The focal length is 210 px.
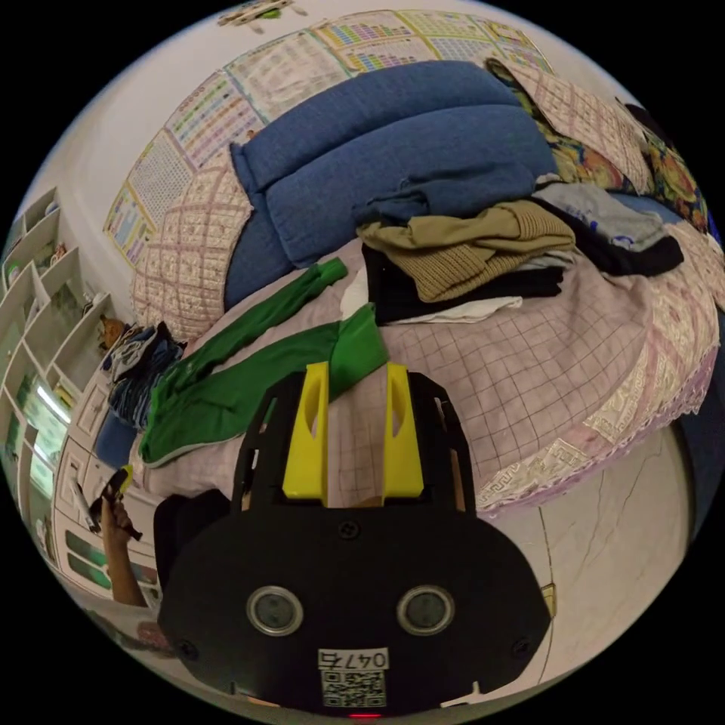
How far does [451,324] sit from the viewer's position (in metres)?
0.258

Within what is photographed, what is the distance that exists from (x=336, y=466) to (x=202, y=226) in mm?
1028

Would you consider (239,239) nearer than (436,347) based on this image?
No

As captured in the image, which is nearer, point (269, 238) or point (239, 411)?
point (239, 411)

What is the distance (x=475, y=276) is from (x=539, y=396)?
16.4 centimetres

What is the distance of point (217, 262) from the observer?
0.684m

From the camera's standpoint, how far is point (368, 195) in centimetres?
53.7

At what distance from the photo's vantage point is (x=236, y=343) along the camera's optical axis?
0.524 metres

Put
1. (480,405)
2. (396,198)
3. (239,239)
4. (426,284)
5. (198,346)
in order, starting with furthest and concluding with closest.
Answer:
(198,346) → (239,239) → (396,198) → (426,284) → (480,405)

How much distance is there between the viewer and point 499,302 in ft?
0.784

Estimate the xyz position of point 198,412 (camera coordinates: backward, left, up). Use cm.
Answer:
(-42.0, 41.7, -11.5)

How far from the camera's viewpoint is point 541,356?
0.187m

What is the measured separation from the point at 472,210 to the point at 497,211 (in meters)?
0.034

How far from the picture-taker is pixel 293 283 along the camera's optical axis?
1.900ft

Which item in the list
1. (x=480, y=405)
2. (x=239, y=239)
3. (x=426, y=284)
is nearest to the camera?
(x=480, y=405)

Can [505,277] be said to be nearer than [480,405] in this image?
No

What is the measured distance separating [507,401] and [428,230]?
201 mm

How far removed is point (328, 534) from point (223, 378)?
1.770 feet

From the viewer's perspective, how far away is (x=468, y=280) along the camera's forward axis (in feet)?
0.781

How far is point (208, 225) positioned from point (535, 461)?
114.2 cm

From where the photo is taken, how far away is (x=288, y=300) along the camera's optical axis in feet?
1.639

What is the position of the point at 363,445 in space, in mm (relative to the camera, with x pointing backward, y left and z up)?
(-231, 2, -91)

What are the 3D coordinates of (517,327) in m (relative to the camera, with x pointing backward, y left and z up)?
(-0.218, -0.189, 0.048)
